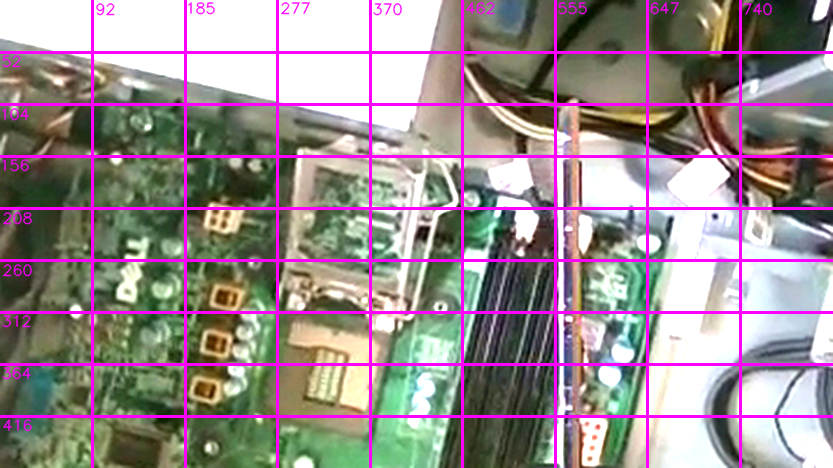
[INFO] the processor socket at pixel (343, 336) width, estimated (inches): 1.6
